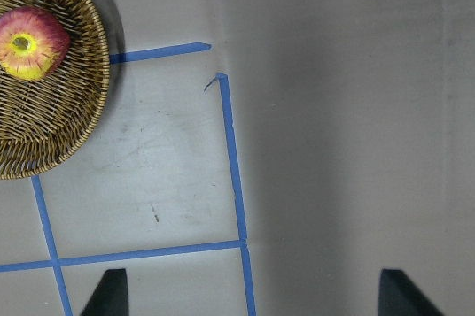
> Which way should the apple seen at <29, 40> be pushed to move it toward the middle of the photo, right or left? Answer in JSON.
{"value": "right"}
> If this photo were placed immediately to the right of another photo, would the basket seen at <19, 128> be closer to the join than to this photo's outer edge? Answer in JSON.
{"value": "yes"}
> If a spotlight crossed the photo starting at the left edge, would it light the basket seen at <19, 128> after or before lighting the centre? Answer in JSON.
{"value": "before"}
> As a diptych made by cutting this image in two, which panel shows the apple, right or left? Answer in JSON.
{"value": "left"}
